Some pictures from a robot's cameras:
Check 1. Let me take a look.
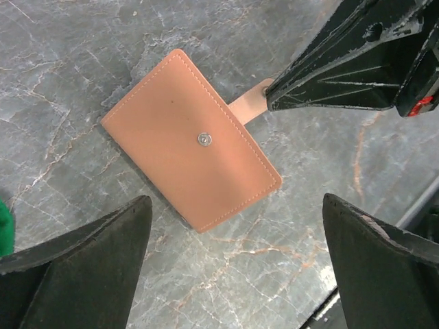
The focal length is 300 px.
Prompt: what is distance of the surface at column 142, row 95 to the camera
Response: 7.3 inches

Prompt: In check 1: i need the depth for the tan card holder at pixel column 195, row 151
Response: 7.5 inches

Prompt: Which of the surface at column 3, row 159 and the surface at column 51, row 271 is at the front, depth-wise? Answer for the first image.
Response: the surface at column 51, row 271

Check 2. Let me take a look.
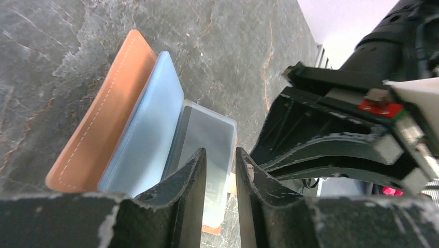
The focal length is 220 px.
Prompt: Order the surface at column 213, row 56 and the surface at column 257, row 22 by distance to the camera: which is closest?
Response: the surface at column 213, row 56

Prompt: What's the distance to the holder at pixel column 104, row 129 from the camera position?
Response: 4.6 inches

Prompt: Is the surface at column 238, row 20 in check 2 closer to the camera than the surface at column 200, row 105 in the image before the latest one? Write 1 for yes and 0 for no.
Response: 0

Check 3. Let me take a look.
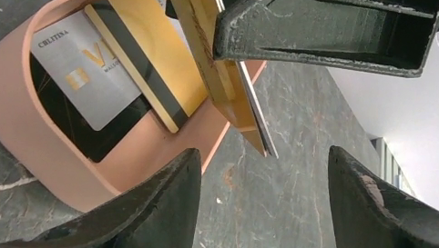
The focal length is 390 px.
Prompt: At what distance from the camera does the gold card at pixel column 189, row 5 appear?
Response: 5.7 inches

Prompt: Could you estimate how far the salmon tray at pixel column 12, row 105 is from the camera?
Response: 6.0 inches

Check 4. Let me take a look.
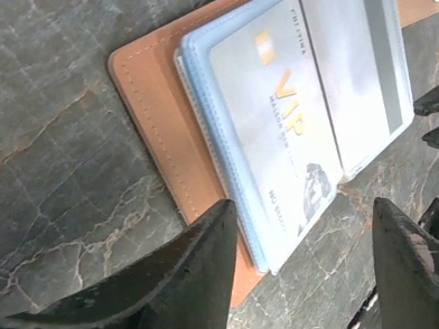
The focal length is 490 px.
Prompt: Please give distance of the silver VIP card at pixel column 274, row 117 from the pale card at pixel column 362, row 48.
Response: 2.7 inches

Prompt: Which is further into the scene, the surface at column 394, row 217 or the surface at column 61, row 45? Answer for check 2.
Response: the surface at column 61, row 45

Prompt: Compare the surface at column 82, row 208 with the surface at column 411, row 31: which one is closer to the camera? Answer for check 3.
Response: the surface at column 411, row 31

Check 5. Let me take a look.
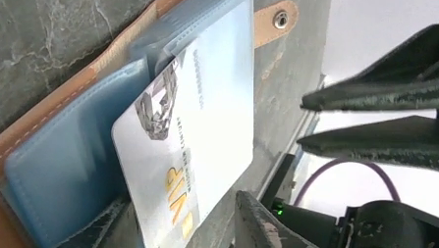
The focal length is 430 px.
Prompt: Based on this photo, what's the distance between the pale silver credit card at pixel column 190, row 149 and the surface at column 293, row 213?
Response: 10.2 inches

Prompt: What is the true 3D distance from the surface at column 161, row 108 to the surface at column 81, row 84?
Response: 1.2 inches

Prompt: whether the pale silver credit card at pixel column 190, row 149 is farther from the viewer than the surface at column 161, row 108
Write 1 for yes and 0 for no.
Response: 1

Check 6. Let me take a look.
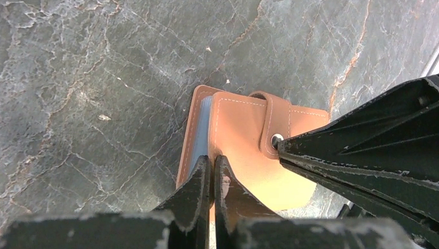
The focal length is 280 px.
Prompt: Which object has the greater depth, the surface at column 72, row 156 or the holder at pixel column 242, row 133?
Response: the holder at pixel column 242, row 133

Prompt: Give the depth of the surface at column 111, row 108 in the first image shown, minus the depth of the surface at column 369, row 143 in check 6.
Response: 2.7 inches

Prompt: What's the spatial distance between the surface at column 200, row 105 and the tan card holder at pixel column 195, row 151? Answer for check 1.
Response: 1.2 inches

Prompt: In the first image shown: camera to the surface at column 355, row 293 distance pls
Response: 4.1 inches

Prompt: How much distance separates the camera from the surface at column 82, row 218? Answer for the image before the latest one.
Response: 4.7 inches

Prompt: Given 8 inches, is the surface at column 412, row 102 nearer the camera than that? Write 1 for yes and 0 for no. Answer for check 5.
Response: 1

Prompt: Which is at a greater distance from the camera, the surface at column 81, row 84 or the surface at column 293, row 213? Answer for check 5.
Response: the surface at column 293, row 213

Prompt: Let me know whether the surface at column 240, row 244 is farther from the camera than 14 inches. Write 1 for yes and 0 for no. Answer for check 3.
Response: 0

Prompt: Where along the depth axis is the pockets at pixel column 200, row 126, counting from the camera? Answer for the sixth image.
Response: 5.9 inches

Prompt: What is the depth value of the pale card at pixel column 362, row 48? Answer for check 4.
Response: 8.3 inches

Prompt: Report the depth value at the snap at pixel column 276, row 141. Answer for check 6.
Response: 6.5 inches

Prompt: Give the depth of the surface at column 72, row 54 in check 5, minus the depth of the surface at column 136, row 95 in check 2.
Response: -0.9 inches

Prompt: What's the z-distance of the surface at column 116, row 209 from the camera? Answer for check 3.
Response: 3.6 inches

